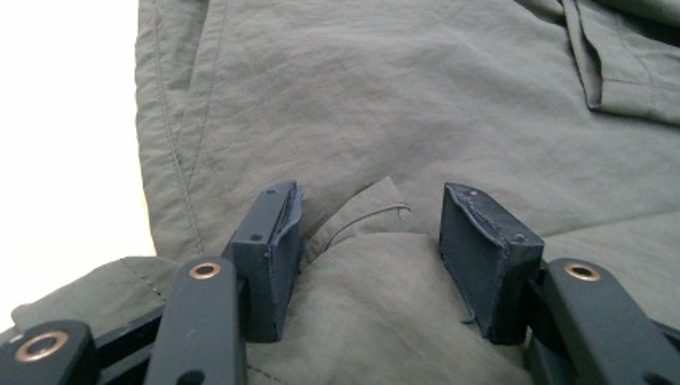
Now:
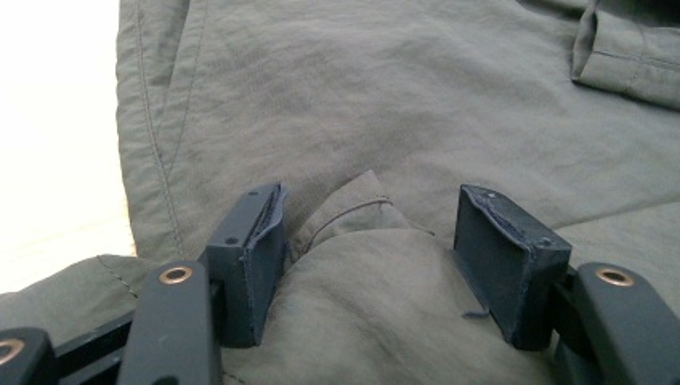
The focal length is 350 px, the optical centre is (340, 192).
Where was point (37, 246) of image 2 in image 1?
out of view
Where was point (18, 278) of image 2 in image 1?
out of view
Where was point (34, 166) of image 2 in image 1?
out of view
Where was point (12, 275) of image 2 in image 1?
out of view
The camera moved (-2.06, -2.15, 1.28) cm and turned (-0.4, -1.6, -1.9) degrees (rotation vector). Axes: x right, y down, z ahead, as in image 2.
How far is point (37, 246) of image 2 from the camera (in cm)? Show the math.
In image 1: out of view, so can't triangulate
Depth: about 10.9 cm
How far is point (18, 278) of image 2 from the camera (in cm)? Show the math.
In image 1: out of view, so can't triangulate
Depth: about 10.3 cm
